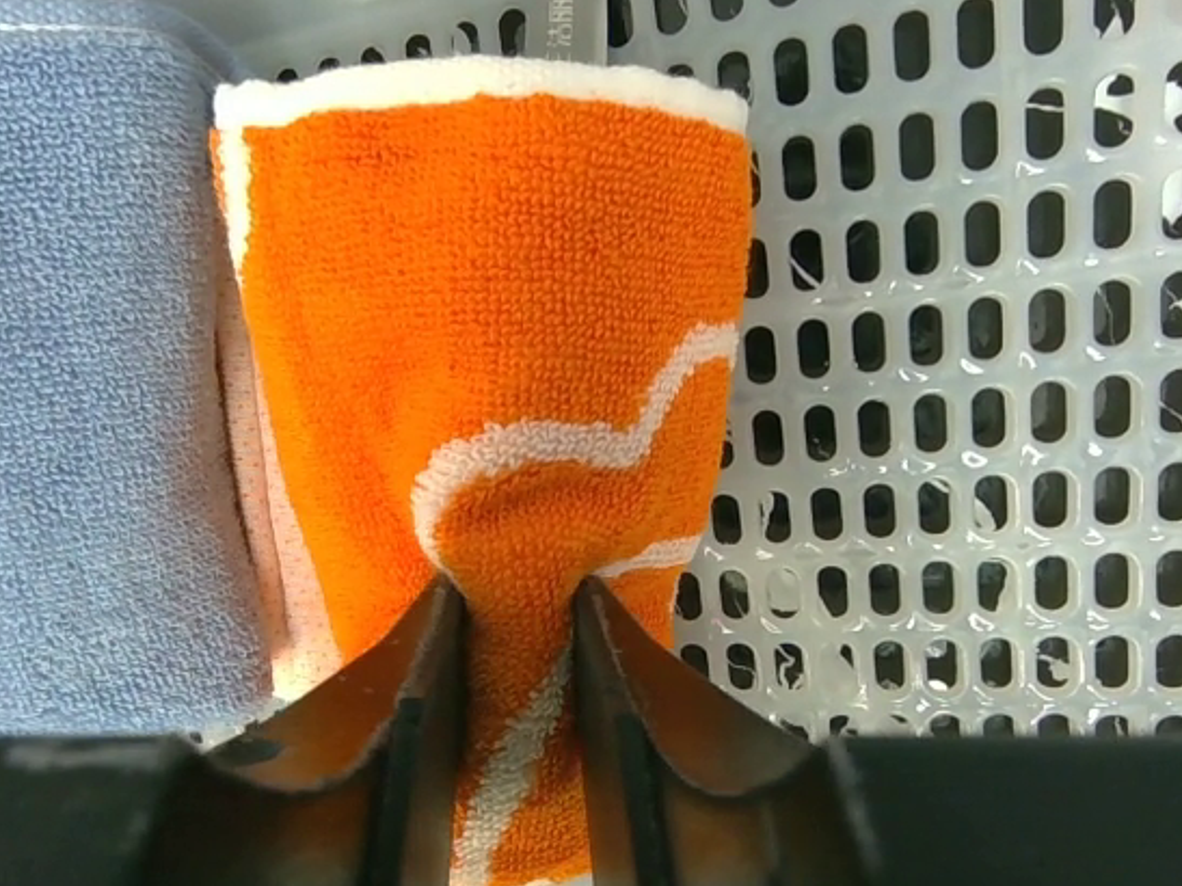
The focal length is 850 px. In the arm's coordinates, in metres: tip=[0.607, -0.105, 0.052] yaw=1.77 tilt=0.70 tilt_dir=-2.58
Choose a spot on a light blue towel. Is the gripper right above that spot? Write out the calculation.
Light blue towel: at (39, 562)
Going straight down, the gripper lands at: (517, 594)
Error right in the picture ≈ -0.078 m
Error up in the picture ≈ 0.007 m
Picture right, in the arm's axes = (cos(yaw), sin(yaw)) = (cos(1.77), sin(1.77)) = (-0.198, 0.980)
Picture up, in the arm's axes = (-sin(yaw), cos(yaw)) = (-0.980, -0.198)
Move = error right × picture right + error up × picture up = -0.078 × (-0.198, 0.980) + 0.007 × (-0.980, -0.198) = (0.009, -0.078) m
Target = tip + move = (0.607, -0.105) + (0.009, -0.078) = (0.616, -0.183) m
Length of the move = √(0.009² + (-0.078)²) = 0.079 m
Lined up (within 0.02 m)? 0.079 ≥ 0.02, so no
